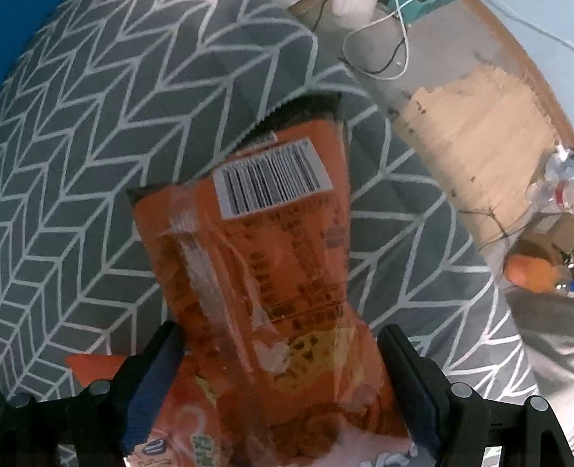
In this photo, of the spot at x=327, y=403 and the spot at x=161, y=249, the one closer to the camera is the spot at x=327, y=403.
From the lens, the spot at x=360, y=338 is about 0.09 m away.
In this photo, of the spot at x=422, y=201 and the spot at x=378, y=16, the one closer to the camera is the spot at x=422, y=201.
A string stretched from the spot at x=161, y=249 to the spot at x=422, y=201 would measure 0.11 m.
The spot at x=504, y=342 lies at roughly 0.13 m from the camera.
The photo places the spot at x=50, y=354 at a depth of 0.15 m.
